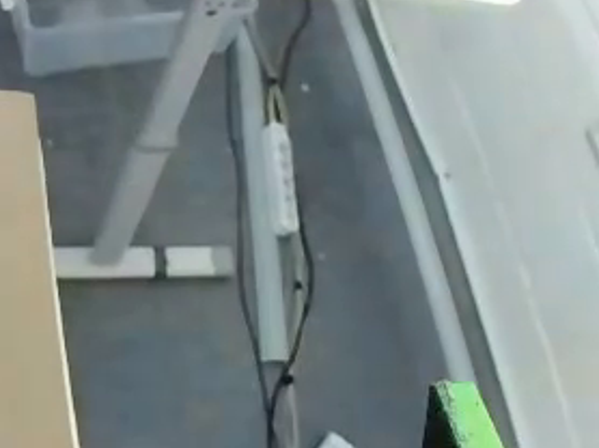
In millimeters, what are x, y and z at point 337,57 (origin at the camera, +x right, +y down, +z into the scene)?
(99, -420, 1962)

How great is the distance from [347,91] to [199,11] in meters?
1.07

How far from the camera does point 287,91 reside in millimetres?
1843

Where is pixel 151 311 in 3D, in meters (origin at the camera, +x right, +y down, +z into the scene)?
(-0.275, 0.163, 1.456)

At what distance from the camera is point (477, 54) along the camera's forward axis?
161.2 cm

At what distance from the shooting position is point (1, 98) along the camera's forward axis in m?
0.51

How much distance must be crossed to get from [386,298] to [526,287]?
0.30 m

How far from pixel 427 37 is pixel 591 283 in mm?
709

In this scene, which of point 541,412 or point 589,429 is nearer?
point 589,429

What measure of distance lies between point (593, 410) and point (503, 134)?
572 mm

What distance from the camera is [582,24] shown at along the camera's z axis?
1.33 m

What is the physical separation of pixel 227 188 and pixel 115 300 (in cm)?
35.7

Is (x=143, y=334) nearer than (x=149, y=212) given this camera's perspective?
Yes

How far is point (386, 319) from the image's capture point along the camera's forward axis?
1639 mm

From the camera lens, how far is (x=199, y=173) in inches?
64.69

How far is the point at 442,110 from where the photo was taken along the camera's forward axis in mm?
1741

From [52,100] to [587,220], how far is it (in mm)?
1092

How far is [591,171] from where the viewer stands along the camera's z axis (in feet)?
4.41

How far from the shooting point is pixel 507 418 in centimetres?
156.4

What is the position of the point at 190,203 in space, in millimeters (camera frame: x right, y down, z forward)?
(-221, -42, 1599)
